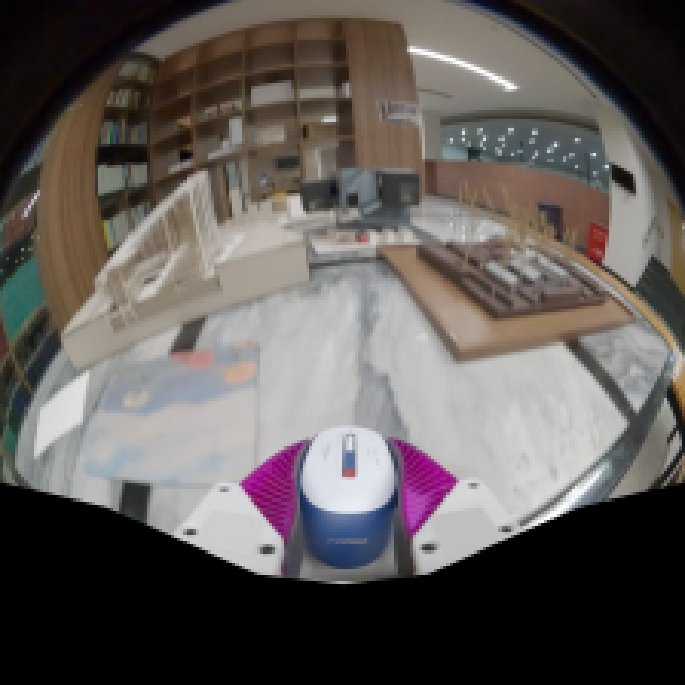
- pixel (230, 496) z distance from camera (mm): 87
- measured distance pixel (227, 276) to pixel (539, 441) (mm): 495
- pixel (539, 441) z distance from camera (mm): 189
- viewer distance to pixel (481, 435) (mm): 210
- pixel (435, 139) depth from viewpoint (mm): 4991
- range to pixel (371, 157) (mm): 2215
